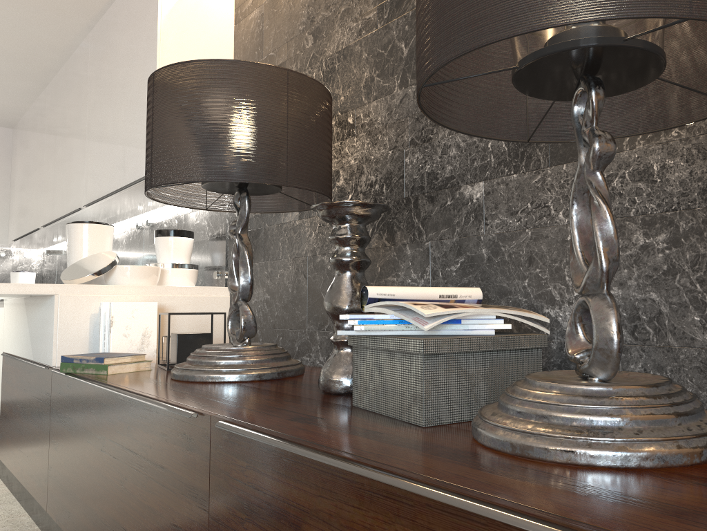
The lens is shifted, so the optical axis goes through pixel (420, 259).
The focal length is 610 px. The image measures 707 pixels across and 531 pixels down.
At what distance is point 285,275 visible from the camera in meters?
2.43

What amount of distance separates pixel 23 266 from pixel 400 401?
19.0ft

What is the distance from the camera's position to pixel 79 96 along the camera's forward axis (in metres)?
3.64

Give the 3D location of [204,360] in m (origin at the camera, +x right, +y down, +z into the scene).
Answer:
(-0.65, 0.30, 1.83)

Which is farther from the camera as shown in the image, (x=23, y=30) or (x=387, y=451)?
(x=23, y=30)

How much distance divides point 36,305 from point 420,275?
178 cm

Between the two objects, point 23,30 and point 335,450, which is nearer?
point 335,450

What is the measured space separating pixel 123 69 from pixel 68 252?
97 cm

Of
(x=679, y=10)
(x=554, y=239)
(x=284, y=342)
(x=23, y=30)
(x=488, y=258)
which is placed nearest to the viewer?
(x=679, y=10)

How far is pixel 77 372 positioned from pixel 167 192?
68 centimetres

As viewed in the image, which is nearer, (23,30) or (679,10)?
(679,10)

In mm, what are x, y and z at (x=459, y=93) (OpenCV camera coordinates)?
(82, -345, 1267)

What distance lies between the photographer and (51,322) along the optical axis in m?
2.34

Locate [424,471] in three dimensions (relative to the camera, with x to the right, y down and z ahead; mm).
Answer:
(6, 279, 802)

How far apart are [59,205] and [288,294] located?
240cm

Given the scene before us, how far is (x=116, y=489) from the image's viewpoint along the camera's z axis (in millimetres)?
1663

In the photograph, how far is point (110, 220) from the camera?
3.91 meters

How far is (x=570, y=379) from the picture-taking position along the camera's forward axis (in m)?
1.03

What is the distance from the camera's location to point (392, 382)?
1.19m

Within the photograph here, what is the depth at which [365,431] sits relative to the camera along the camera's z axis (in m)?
1.06

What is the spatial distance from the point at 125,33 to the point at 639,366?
2899 mm

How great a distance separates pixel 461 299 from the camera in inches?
58.2

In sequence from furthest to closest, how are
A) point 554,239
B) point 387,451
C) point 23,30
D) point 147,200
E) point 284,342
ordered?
point 23,30 > point 147,200 > point 284,342 > point 554,239 > point 387,451
